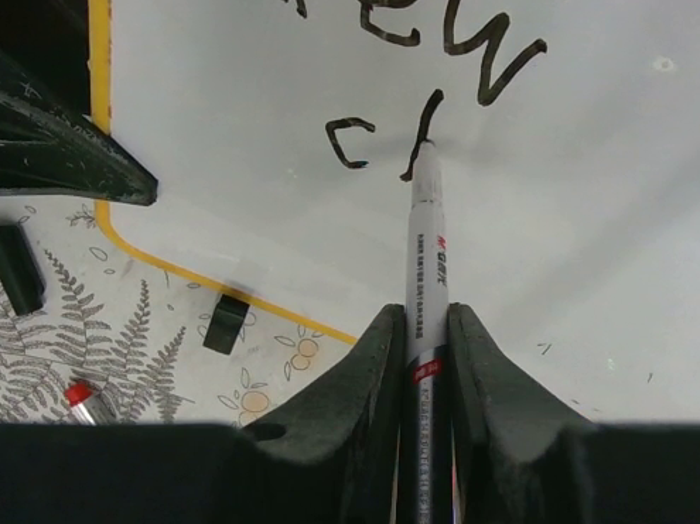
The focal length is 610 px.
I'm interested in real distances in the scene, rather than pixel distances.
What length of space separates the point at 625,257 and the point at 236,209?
139mm

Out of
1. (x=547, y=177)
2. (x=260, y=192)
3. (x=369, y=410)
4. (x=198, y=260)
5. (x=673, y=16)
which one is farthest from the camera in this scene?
(x=198, y=260)

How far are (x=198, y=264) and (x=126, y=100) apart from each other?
0.09 metres

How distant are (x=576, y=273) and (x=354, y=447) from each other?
0.529 feet

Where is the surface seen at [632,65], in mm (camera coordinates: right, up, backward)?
(70, 49, -142)

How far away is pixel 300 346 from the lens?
305 millimetres

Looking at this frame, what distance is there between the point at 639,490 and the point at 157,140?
20.7 cm

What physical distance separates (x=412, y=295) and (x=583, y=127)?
70mm

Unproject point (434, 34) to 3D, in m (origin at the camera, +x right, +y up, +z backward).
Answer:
(0.022, 0.058, -0.152)

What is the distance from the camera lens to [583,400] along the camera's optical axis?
0.888ft

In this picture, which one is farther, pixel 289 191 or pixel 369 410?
pixel 289 191

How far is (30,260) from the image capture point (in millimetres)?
289

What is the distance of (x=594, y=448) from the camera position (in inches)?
1.26

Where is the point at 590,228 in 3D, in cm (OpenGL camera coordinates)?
(7.7, 1.1, -18.8)

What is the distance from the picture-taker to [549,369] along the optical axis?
0.26 metres

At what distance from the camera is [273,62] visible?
174mm

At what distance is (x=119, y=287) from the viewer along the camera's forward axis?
296 millimetres

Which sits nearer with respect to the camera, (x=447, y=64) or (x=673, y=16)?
(x=673, y=16)

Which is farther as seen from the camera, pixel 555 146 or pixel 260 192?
pixel 260 192

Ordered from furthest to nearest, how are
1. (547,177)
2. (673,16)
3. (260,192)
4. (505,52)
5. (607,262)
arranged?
(260,192) > (607,262) > (547,177) > (505,52) > (673,16)

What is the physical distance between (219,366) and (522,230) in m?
0.17

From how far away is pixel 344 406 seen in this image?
86 millimetres

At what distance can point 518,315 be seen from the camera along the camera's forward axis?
0.23 meters
